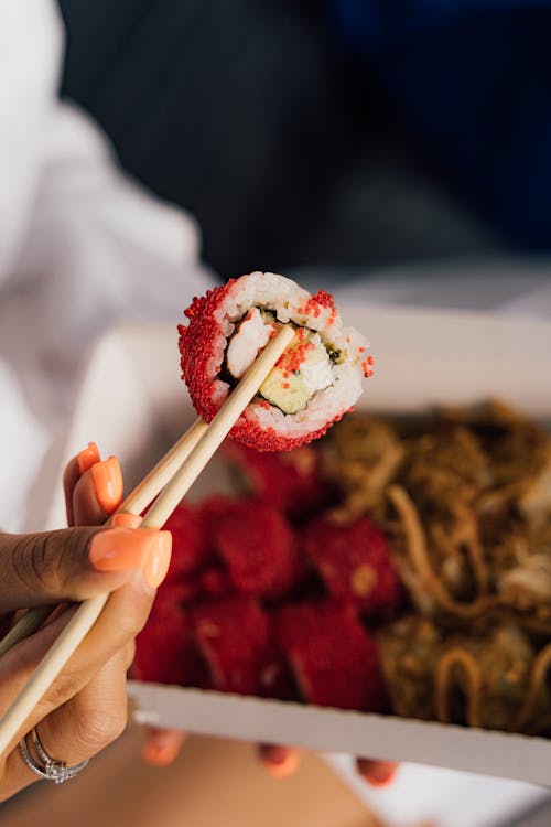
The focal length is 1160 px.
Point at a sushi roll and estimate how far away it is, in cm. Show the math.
Position in the image: (293, 376)
Edge pixels: (185, 312), (355, 403)
Apparent size = sqrt((355 - 185)^2 + (403 - 312)^2) = 193 px
Actual size: about 4.5 cm
Depth = focal length * actual size / apparent size = 1160 * 4.5 / 193 = 27.0 cm
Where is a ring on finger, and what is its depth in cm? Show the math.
Position in the image: (47, 762)
Edge pixels: (20, 741), (73, 777)
Apparent size = sqrt((73 - 20)^2 + (777 - 741)^2) = 64 px
Actual size: about 1.6 cm
Depth = focal length * actual size / apparent size = 1160 * 1.6 / 64 = 29.0 cm
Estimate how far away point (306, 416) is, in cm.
27.2
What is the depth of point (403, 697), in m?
0.409
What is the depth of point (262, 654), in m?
0.428
